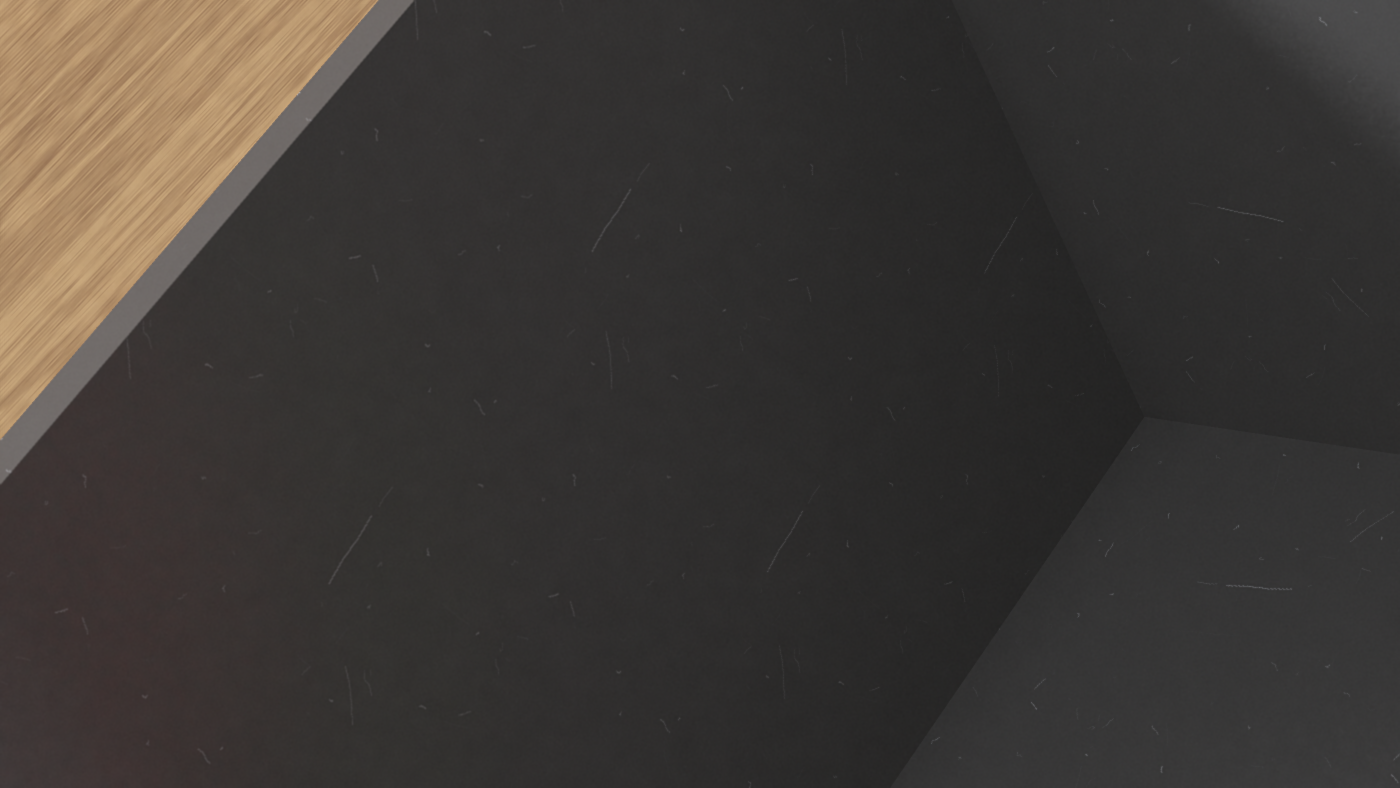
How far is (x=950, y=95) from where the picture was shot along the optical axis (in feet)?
2.996

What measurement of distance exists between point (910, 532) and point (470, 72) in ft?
0.540

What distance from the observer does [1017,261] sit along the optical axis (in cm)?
93.7

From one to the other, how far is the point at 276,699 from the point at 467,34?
0.121 m

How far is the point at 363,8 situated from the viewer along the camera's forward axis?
1.286 m

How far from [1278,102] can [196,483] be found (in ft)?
0.771

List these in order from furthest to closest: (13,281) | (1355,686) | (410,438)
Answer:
(13,281)
(1355,686)
(410,438)

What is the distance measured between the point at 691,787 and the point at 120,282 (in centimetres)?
40.9

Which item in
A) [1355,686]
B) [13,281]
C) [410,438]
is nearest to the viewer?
[410,438]

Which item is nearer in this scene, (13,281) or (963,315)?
(963,315)

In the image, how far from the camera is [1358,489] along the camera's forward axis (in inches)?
36.82

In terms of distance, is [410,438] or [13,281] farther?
[13,281]

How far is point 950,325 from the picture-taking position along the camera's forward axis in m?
0.922

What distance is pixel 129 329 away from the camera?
752mm

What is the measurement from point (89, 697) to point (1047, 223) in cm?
27.0

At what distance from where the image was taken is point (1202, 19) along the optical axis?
2.858 feet

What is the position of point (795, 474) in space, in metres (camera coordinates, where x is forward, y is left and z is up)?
(0.890, -0.019, -0.016)

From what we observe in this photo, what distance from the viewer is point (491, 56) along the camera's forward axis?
0.810 meters

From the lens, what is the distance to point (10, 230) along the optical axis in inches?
47.62

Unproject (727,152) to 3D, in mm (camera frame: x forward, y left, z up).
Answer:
(863, -5, 46)

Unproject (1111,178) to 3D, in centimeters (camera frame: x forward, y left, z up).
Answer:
(92.4, -8.3, 4.4)

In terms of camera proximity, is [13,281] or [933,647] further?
[13,281]

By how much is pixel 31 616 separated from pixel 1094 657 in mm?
266
